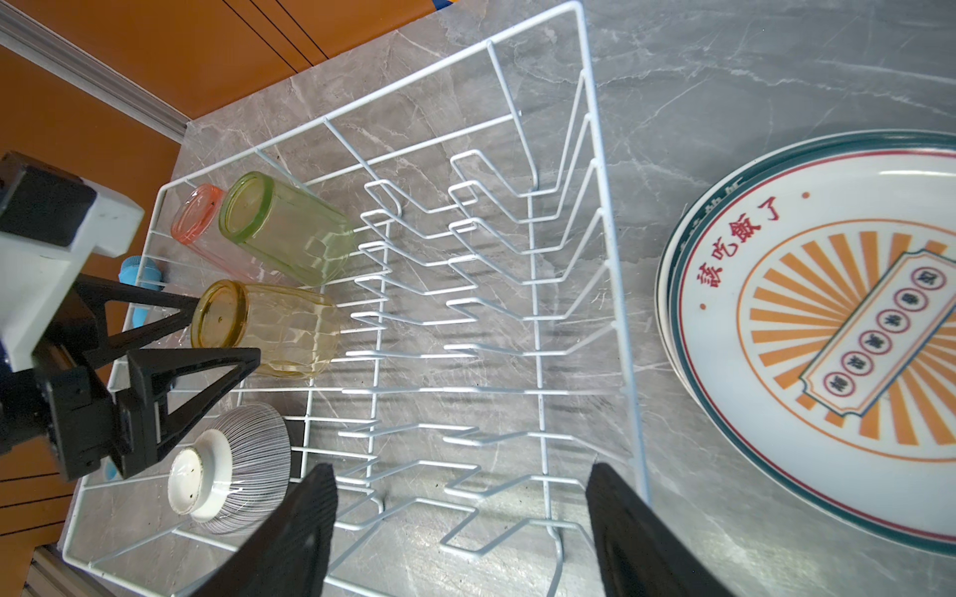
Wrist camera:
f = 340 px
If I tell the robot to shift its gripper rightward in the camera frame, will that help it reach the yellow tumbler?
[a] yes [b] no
b
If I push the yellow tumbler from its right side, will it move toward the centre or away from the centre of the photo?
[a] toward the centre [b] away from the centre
b
